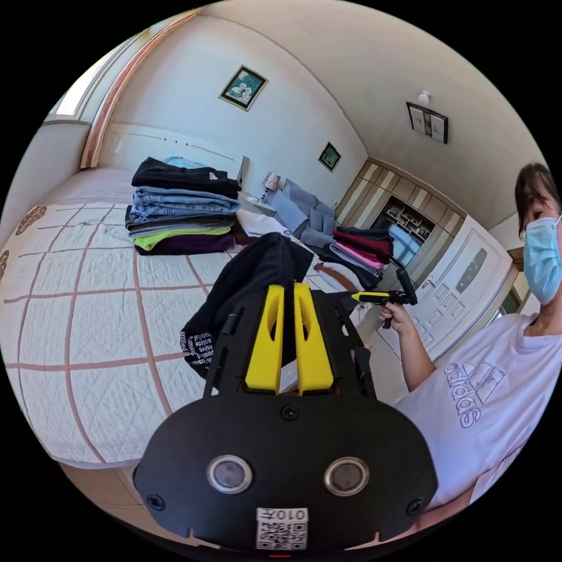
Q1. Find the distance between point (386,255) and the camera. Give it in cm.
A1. 89.4 cm.

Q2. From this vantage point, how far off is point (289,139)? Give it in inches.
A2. 89.1 in.

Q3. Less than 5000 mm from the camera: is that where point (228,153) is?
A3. Yep.

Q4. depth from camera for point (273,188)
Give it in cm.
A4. 270.1 cm.

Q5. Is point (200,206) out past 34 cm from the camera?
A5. Yep.

